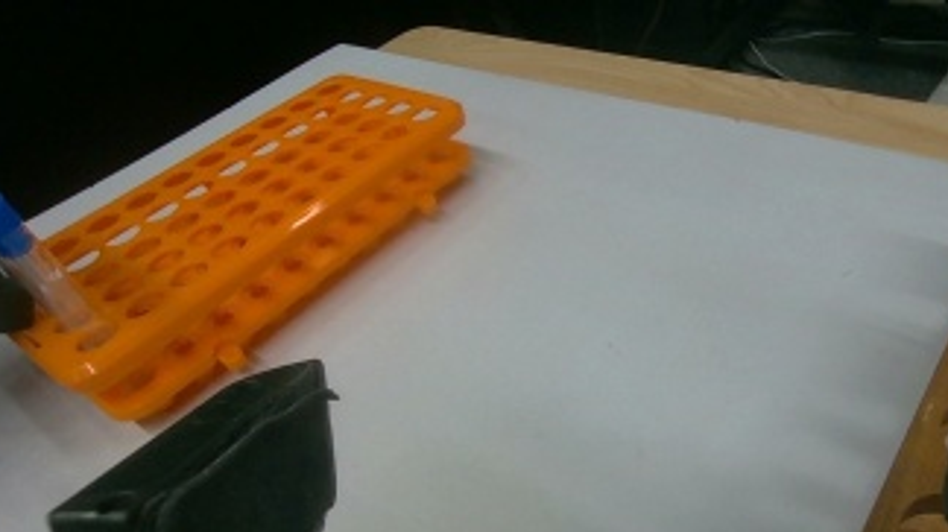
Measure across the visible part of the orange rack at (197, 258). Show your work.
Actual span ~ 23.4 cm
Opposite edges: (39, 363), (460, 120)
Span in pixels = sqrt((460 - 39)**2 + (363 - 120)**2) = 486 px
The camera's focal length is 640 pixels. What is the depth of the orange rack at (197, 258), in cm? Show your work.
Depth = focal length * actual span / span in pixels = 640 * 23.4 / 486 = 30.8 cm
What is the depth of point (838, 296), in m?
0.292
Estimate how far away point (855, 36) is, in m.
1.713
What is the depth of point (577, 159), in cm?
40.1
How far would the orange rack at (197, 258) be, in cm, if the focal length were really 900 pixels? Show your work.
Depth = focal length * actual span / span in pixels = 900 * 23.4 / 486 = 43.3 cm
